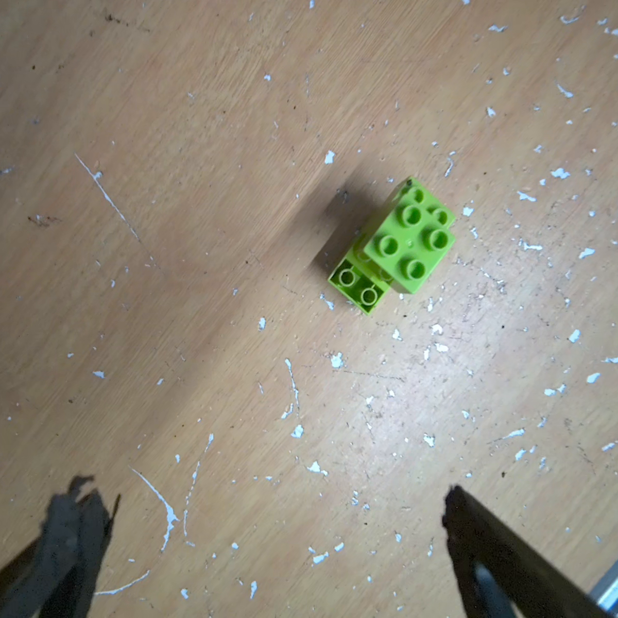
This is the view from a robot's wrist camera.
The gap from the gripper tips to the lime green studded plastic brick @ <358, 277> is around 14 centimeters.
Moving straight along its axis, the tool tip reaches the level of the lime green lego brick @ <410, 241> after 9 centimeters.
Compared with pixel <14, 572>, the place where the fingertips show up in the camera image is higher.
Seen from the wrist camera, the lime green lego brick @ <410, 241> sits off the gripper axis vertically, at 4 centimeters up.
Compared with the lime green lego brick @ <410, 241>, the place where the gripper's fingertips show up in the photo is lower.
